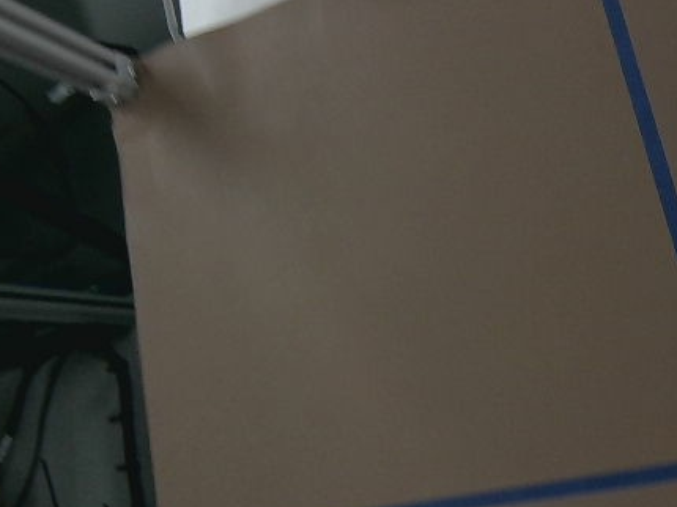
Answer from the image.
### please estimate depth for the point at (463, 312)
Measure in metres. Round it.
0.50 metres

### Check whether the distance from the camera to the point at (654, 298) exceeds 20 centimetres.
yep

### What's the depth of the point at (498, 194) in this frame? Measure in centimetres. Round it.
50 centimetres

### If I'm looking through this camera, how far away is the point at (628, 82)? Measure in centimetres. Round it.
47 centimetres

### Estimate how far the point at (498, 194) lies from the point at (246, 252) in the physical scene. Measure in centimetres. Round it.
21 centimetres

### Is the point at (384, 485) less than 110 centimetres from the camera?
yep

